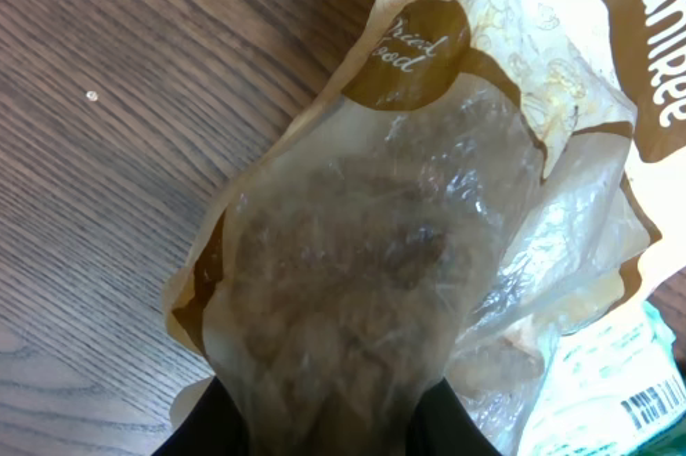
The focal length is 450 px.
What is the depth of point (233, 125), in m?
0.165
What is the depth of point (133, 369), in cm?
18.5
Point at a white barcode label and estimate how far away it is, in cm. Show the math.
Position in the image: (652, 406)
Edge pixels: (631, 418), (683, 393)
Apparent size = √((683 − 631)² + (418 − 393)²) = 58 px
True size ≈ 2.3 cm
Depth = focal length × true size ÷ apparent size = 450 × 2.3 ÷ 58 = 17.8 cm
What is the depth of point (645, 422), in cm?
16.8
